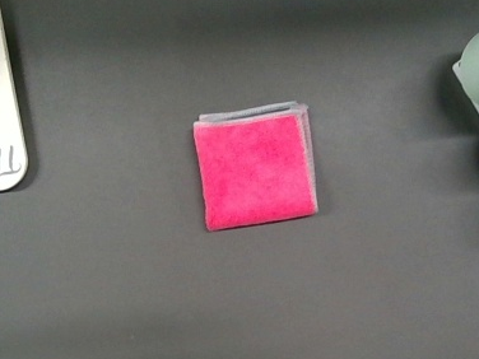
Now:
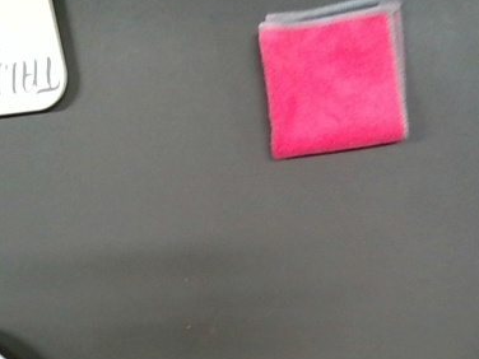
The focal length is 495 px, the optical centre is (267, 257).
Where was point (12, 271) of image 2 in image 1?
out of view
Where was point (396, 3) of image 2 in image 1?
[303, 107]
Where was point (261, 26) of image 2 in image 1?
[195, 124]
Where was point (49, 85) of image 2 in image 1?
[10, 169]
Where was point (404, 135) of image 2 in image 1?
[315, 210]
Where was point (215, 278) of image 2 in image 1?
[159, 335]
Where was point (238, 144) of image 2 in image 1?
[178, 218]
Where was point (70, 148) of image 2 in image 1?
[28, 222]
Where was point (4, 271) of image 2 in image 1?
out of view
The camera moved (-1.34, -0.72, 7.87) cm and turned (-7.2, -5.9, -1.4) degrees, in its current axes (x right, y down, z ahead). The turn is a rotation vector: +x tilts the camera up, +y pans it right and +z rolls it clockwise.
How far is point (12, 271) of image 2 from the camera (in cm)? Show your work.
Same point in image 1: out of view, so can't triangulate
Estimated depth ≈ 53.7 cm
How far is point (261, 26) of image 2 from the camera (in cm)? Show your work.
Same point in image 1: (195, 124)
Lens distortion: small
Without the rotation = (195, 124) rotated by (7.2, 5.9, 1.4) degrees = (249, 55)
Parallax in y = 55 - 26 = 29 px
Pixels from centre = 55 - 257 = -202 px
Depth = (focal length × move down - pixels from centre × move ahead) / parallax = (495 × (-0.72) - (-202) × 7.87) / 29 = (-356.4 - (-1589.74)) / 29 = 1233.34 / 29 = 42.5 cm
